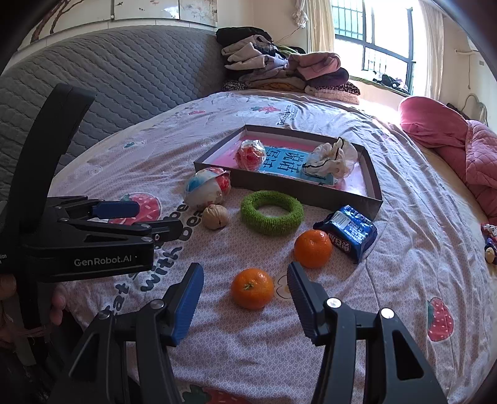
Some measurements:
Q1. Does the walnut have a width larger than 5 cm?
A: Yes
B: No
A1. B

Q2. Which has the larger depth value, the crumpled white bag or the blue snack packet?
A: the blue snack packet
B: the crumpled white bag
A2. B

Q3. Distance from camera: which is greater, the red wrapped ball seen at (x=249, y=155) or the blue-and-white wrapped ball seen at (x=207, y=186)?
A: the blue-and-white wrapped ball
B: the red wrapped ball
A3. B

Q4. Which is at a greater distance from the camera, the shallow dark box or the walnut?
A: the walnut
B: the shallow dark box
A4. B

